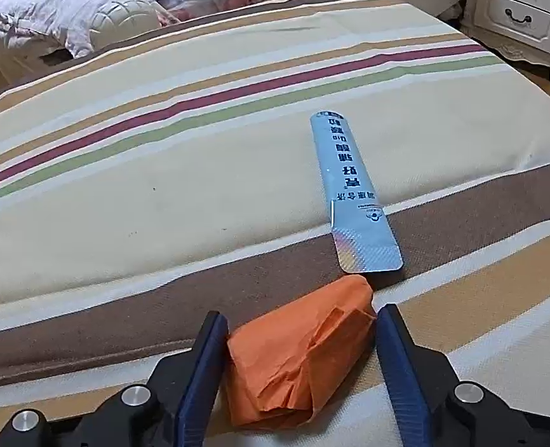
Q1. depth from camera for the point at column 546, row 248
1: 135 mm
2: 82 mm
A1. 1

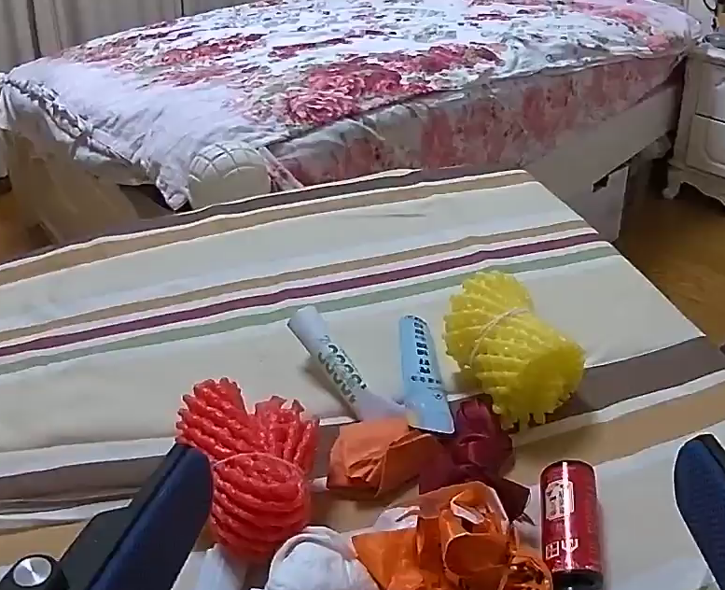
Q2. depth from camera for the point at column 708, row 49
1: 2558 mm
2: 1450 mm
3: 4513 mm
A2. 2

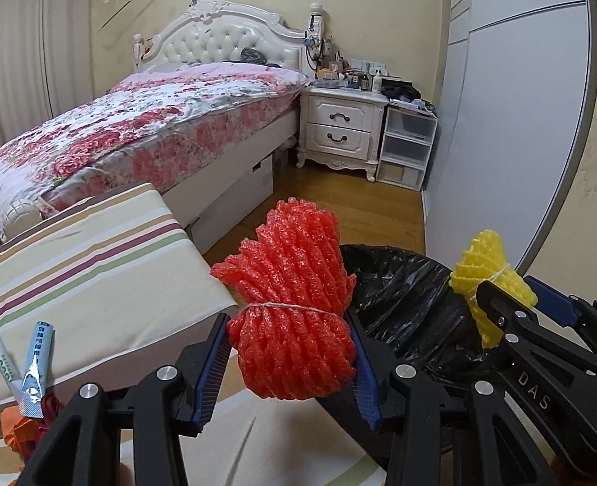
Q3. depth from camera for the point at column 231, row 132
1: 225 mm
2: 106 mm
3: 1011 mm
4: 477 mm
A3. 3

